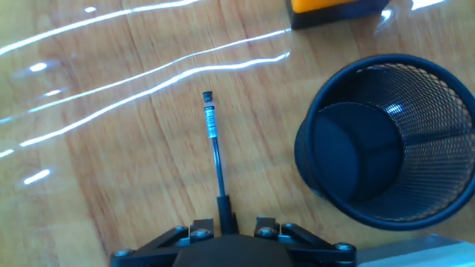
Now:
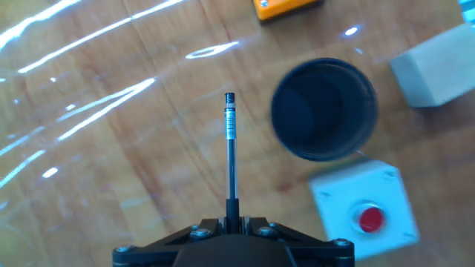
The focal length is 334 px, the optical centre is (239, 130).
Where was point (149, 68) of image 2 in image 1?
[135, 68]
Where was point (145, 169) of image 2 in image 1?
[104, 207]
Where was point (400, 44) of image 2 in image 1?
out of view
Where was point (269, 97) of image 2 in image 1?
[294, 126]
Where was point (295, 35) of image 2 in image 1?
[339, 47]
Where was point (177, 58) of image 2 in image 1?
[175, 60]
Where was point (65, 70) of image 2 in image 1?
[25, 61]
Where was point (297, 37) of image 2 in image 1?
[342, 50]
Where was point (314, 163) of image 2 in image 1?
[350, 230]
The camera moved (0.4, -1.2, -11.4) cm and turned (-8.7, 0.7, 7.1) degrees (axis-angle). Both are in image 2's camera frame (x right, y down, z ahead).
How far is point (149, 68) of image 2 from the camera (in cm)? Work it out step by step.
In image 1: (135, 68)
Lens distortion: small
Corrected for the turn = (135, 68) rotated by (8.7, -0.7, -7.1) degrees = (116, 28)
Shift in y = 28 - 68 = -40 px
Pixels from centre = 28 - 130 = -102 px
Depth = (focal length * move down - pixels from centre * move ahead) / shift = (334 * (-1.2) - (-102) * (-11.4)) / (-40) = (-400.8 - 1162.8) / (-40) = -1563.6 / (-40) = 39.1 cm
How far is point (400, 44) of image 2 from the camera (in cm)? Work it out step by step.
In image 1: out of view, so can't triangulate
Depth by eye ≈ 36.9 cm
